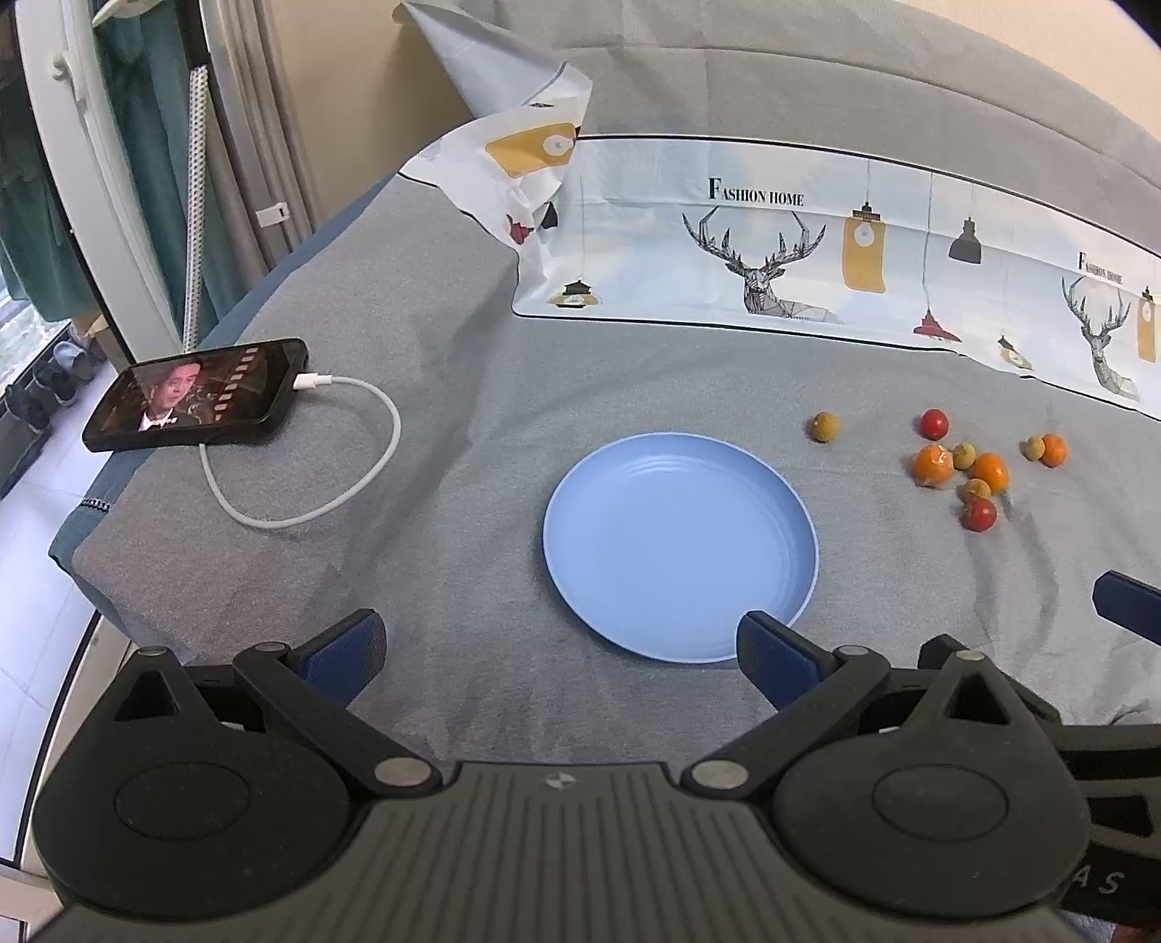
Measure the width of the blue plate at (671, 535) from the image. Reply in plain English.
I'd estimate 0.198 meters.
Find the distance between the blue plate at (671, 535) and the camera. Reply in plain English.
It's 0.393 meters away.
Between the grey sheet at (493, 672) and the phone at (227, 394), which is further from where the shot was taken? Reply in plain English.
I'd go with the grey sheet.
